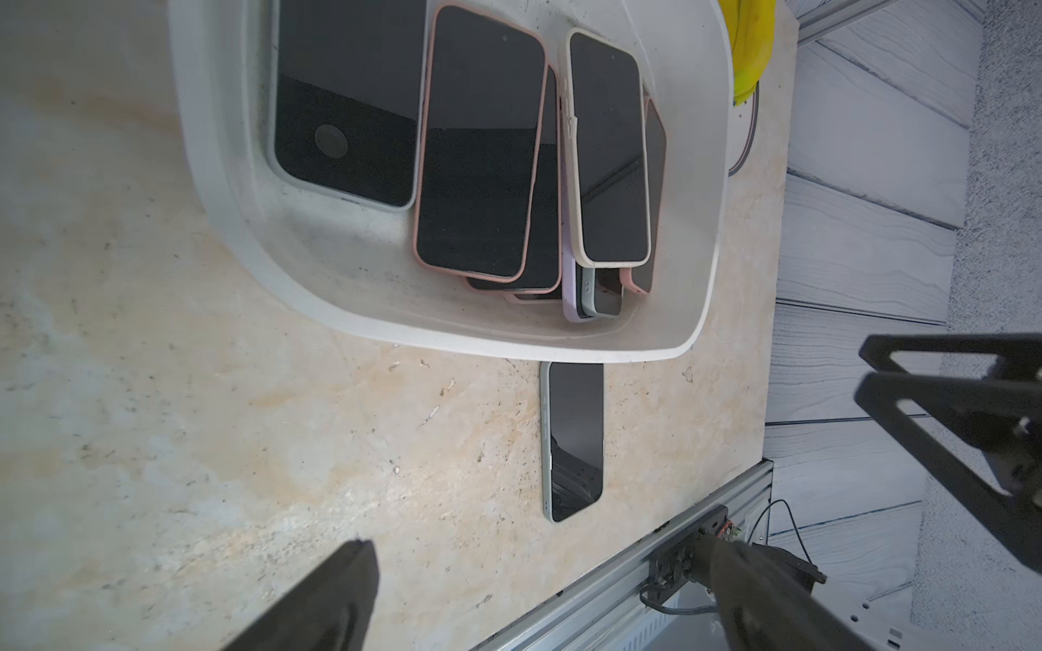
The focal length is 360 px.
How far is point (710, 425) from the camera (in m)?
0.525
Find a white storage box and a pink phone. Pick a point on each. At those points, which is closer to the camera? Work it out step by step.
White storage box: at (323, 249), depth ≈ 20.4 cm
Pink phone: at (475, 186), depth ≈ 23.5 cm
Depths: 20.4 < 23.5
Closer to the camera: white storage box
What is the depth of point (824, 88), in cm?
60.4
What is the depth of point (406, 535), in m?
0.250
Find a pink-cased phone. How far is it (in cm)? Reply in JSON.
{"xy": [443, 269], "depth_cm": 23.6}
